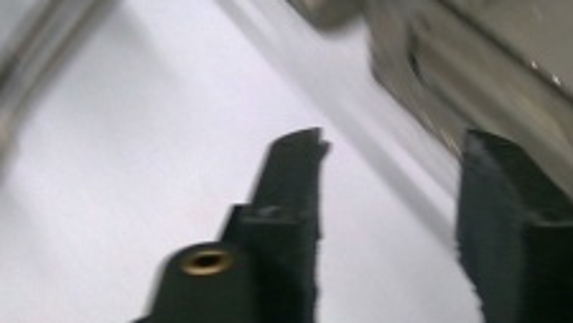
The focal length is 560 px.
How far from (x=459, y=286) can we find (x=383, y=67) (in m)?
0.10

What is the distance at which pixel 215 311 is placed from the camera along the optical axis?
0.06m

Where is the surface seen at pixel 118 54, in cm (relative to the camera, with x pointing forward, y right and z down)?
(29.5, -8.7, -5.6)

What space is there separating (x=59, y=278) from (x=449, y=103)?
0.17m

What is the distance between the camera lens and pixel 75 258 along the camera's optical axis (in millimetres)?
234

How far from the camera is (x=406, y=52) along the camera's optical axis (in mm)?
217

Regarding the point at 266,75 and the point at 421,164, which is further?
the point at 266,75

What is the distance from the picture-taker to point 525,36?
26.2cm

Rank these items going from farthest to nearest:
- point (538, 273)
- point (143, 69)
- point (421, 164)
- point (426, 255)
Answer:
point (143, 69) → point (421, 164) → point (426, 255) → point (538, 273)

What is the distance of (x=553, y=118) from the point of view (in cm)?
15.9

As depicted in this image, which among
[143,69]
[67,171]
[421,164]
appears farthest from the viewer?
[143,69]

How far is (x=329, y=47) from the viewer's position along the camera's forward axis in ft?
0.91

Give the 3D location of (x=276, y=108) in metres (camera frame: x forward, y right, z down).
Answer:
(0.261, -0.004, -0.025)

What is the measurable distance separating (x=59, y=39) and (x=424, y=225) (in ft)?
0.71

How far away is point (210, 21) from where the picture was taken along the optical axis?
0.30 m

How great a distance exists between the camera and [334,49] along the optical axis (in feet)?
0.91

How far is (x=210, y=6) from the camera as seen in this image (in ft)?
1.01

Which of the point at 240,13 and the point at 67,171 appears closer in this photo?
the point at 67,171

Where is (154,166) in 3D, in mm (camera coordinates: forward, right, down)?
(253, -58, 2)

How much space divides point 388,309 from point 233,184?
8.4cm

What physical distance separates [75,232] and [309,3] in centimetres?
15.0

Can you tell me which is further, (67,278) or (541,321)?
(67,278)

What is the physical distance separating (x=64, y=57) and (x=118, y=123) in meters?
0.06
